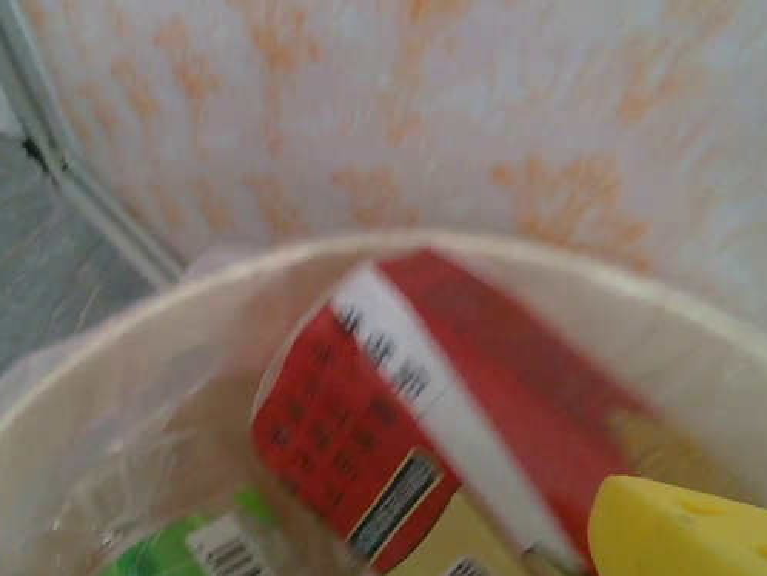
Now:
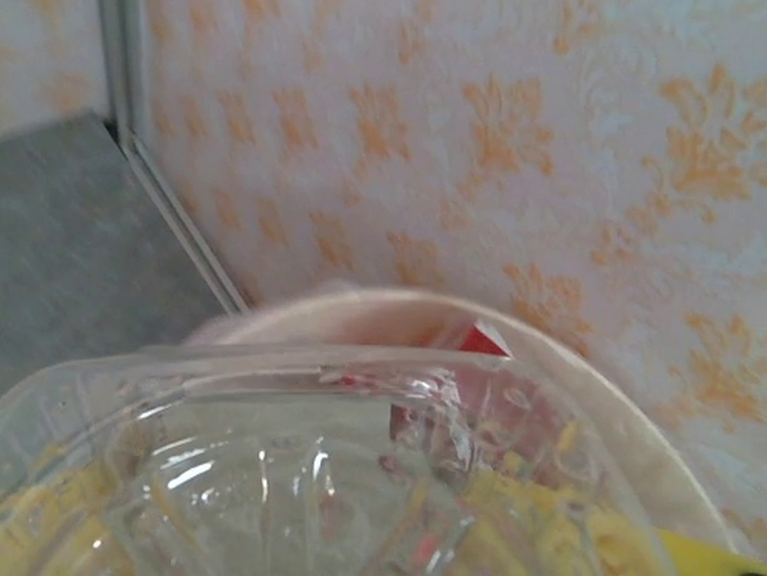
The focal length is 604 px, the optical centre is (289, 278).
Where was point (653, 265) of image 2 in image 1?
[735, 88]
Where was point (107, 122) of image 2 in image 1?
[24, 143]
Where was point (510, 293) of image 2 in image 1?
[508, 209]
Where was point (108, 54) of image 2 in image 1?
out of view
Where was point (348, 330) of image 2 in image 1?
[262, 322]
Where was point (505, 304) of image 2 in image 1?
[506, 227]
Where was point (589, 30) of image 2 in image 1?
out of view
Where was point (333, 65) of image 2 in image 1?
out of view
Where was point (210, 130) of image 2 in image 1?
[119, 115]
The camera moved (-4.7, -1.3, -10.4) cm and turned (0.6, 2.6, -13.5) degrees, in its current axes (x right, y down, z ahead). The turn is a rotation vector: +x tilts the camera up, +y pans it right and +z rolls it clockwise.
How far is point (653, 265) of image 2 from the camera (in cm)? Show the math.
Match in image 1: (735, 88)
Lens distortion: small
With the camera's turn undone = (735, 88) rotated by (-0.6, -2.6, 13.5) degrees = (723, 203)
Disparity in x = 723 - 653 = 70 px
Pixels from centre = 723 - 289 = 434 px
Depth = (focal length * move right - pixels from centre * move ahead) / disparity = (604 * (-4.7) - 434 * (-10.4)) / 70 = (-2838.8 - (-4513.6)) / 70 = 1674.8 / 70 = 23.9 cm
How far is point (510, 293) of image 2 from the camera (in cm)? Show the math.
Match in image 1: (508, 209)
Lens distortion: small
With the camera's turn undone = (508, 209) rotated by (-0.6, -2.6, 13.5) degrees = (487, 265)
Disparity in y = 265 - 293 = -28 px
Pixels from centre = 265 - 278 = -13 px
Depth = (focal length * move down - pixels from centre * move ahead) / disparity = (604 * (-1.3) - (-13) * (-10.4)) / (-28) = (-785.2 - 135.2) / (-28) = -920.4 / (-28) = 32.9 cm
